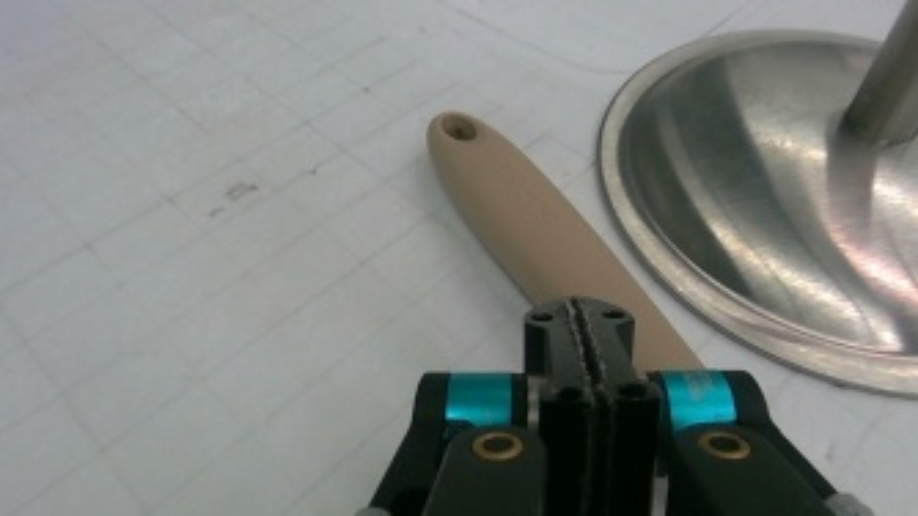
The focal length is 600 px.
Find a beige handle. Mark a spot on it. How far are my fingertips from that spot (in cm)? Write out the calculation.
Where the fingertips would meet: pixel (558, 363), depth: about 11.2 cm
Beige handle: pixel (537, 237), depth: about 13.9 cm
Forward = object depth - fingertip depth = 13.9 - 11.2 = 2.7 cm
Right of the fingertips: about -0.3 cm
Down from the fingertips: about -2.8 cm
Total distance = sqrt(forward^2 + right^2 + down^2) = sqrt(2.7^2 + (-0.3)^2 + (-2.8)^2) = 3.9 cm
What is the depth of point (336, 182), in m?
0.172
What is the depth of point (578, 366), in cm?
8.1
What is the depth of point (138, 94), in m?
0.195
